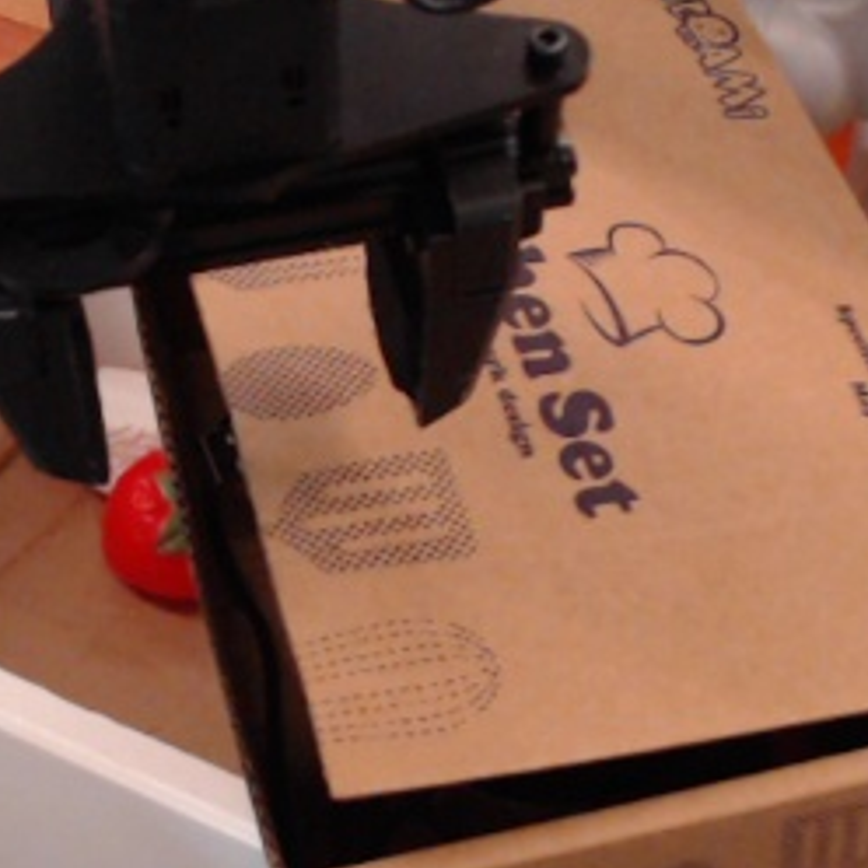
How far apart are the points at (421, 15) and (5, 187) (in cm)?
6.4
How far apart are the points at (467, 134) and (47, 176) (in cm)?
6.1
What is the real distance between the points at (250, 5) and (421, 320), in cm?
7.2
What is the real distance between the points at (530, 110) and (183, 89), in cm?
5.7
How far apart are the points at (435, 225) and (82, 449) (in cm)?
6.6
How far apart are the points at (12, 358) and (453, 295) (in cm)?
6.5
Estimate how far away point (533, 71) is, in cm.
29.5
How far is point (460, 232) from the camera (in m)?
0.303
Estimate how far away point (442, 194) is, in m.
0.305
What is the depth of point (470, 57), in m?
0.296
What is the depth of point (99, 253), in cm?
30.2
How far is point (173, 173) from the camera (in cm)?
28.2
